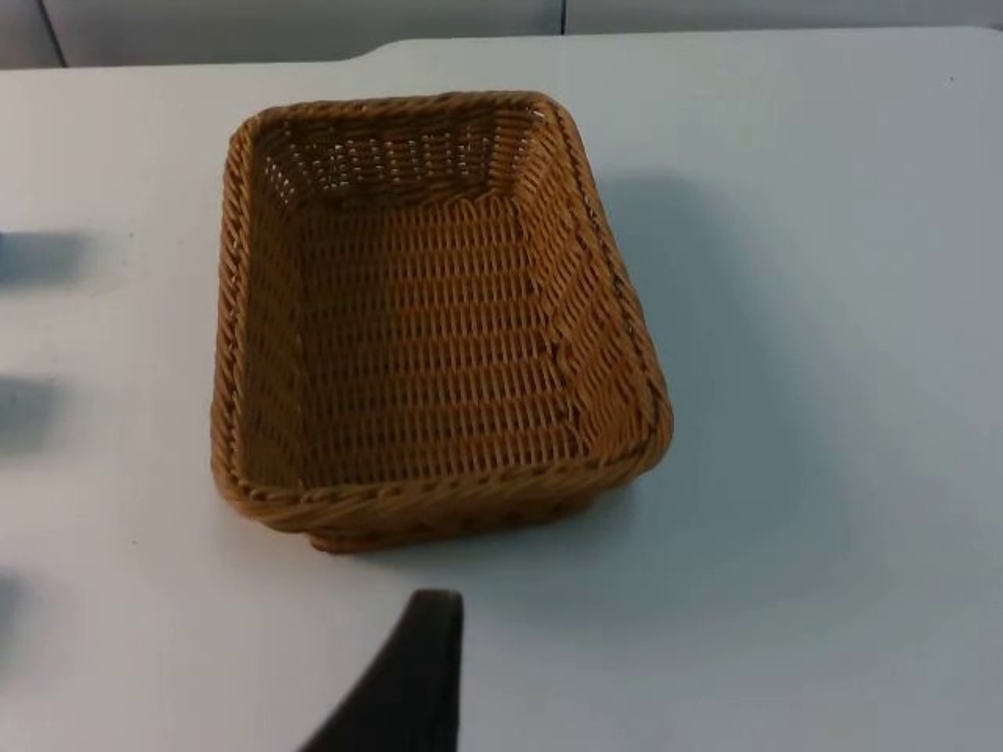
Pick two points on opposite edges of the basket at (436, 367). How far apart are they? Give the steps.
Actual span ≈ 19.3 cm
Edges: (219, 334), (638, 307)
Span in pixels = √((638 − 219)² + (334 − 307)²) = 420 px
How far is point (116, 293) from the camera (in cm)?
55.3
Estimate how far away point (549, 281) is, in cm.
53.3
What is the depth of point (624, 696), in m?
0.391
